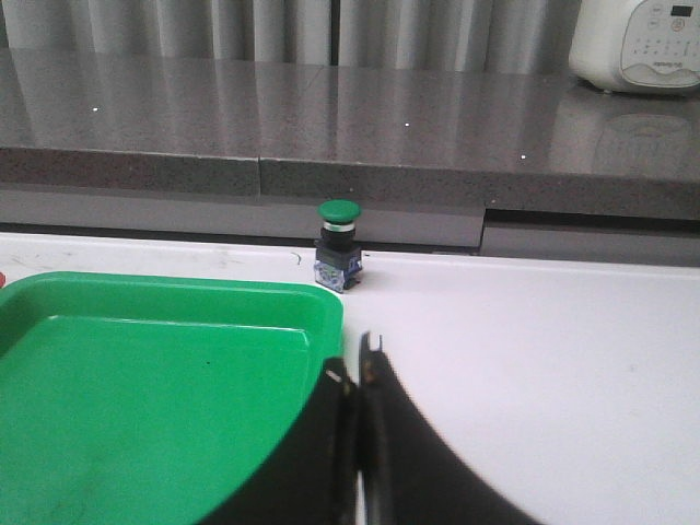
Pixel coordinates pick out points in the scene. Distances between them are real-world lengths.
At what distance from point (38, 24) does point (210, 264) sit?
796mm

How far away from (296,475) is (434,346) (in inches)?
14.18

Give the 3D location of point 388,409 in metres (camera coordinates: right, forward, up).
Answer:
(0.007, 0.088, -0.026)

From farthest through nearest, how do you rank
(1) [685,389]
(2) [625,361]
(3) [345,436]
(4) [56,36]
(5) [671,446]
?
1. (4) [56,36]
2. (2) [625,361]
3. (1) [685,389]
4. (5) [671,446]
5. (3) [345,436]

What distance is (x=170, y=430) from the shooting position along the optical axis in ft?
1.09

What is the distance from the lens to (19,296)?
1.354 ft

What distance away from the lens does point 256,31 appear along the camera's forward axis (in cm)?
107.3

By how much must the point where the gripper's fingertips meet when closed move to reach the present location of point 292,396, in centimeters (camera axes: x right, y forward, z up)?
(-3.9, 24.5, -6.6)

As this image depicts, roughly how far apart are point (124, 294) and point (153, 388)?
98 mm

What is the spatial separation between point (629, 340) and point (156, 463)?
361 millimetres

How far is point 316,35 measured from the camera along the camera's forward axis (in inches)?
42.23

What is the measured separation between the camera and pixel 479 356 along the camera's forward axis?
16.23 inches

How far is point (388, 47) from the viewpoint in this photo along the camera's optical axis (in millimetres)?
1097

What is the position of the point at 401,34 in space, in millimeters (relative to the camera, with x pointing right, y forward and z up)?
(109, 1067, 424)

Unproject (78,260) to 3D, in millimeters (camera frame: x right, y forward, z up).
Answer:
(-259, 523, -11)

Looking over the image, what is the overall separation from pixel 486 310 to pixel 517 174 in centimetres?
13.6

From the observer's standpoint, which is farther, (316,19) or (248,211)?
(316,19)

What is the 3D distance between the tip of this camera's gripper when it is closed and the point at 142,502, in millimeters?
226

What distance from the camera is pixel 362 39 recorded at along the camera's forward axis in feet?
3.54

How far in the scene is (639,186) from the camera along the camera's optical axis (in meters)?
0.51

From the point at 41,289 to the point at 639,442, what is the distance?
0.44 metres

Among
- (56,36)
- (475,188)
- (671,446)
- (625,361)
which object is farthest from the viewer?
(56,36)

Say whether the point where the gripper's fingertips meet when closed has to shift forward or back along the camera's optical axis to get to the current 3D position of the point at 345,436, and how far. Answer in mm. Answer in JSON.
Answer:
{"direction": "back", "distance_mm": 35}

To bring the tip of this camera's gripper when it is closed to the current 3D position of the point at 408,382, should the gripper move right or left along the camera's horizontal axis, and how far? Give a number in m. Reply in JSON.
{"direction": "right", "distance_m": 0.041}

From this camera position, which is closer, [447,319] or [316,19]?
[447,319]

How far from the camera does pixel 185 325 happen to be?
0.43 m

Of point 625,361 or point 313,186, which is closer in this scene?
point 625,361
